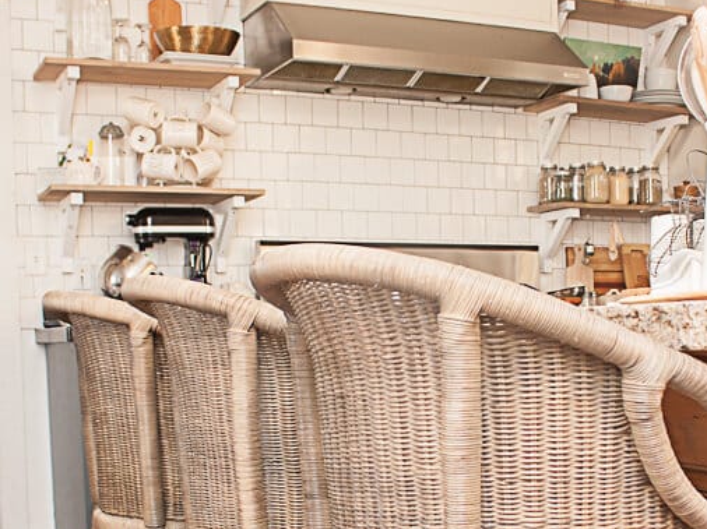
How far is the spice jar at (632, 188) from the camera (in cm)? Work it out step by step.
Edges: (631, 167), (632, 204)
Physical size: about 17.4 cm
Size in pixels = sqrt((632 - 631)^2 + (204 - 167)^2) = 37 px
Focal length: about 1200 px
Distance = focal length * physical size / size in pixels = 1200 * 17.4 / 37 = 564.3 cm
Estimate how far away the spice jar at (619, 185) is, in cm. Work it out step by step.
Edges: (619, 168), (619, 206)
Physical size: about 17.4 cm
Size in pixels = 206 - 168 = 38 px
Distance = focal length * physical size / size in pixels = 1200 * 17.4 / 38 = 549.5 cm
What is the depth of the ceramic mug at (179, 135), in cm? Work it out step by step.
Edges: (159, 133), (199, 133)
Physical size: about 14.9 cm
Size in pixels = 199 - 159 = 40 px
Distance = focal length * physical size / size in pixels = 1200 * 14.9 / 40 = 447.0 cm
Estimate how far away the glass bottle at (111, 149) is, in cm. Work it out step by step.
Edges: (110, 121), (114, 185)
Physical size: about 24.2 cm
Size in pixels = sqrt((114 - 110)^2 + (185 - 121)^2) = 64 px
Distance = focal length * physical size / size in pixels = 1200 * 24.2 / 64 = 453.8 cm
